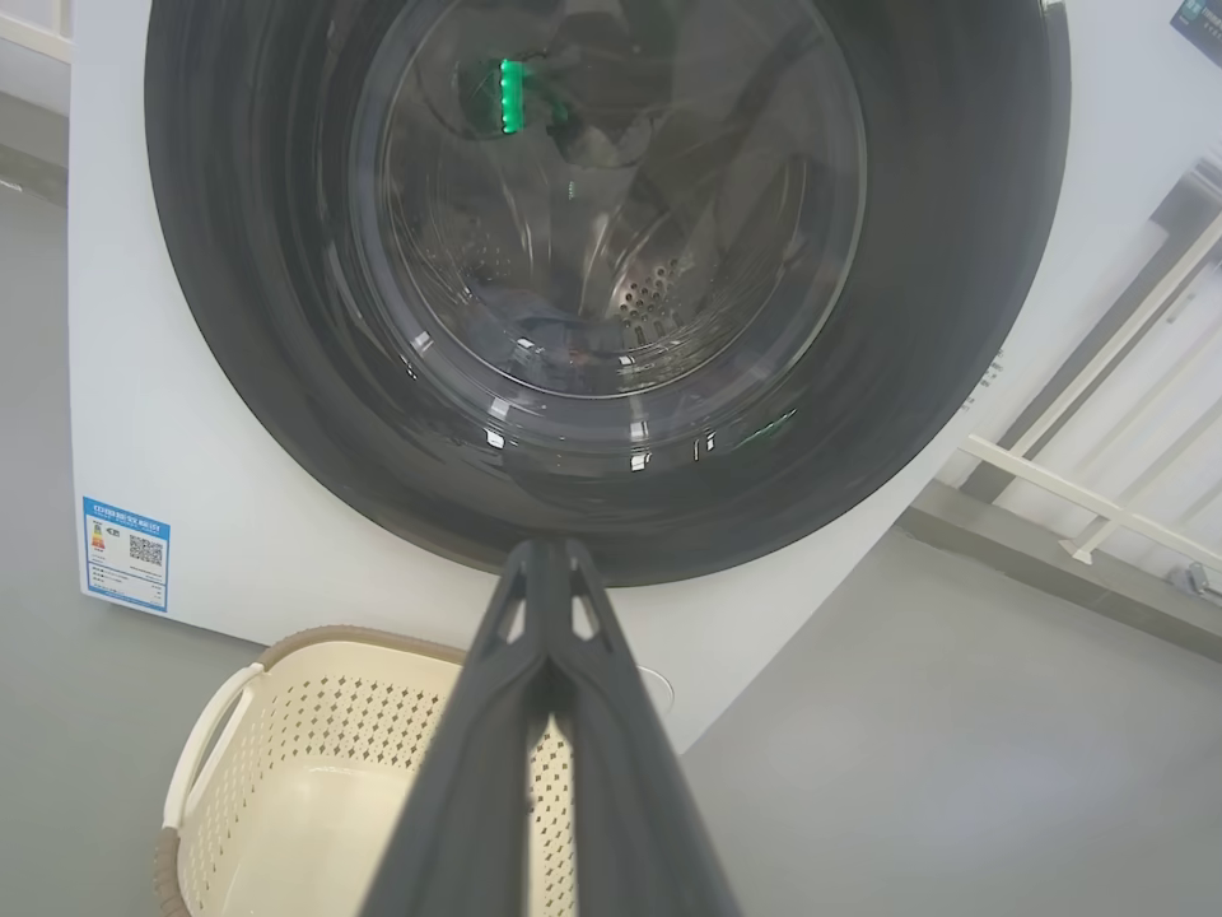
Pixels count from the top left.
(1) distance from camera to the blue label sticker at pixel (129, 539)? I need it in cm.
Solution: 48.8
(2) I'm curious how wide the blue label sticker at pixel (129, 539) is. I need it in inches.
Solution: 2.7
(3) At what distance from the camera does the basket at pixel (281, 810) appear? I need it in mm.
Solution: 480
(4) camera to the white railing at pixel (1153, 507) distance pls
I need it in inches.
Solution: 62.7
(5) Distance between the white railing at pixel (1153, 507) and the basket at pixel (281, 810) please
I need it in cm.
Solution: 210.0
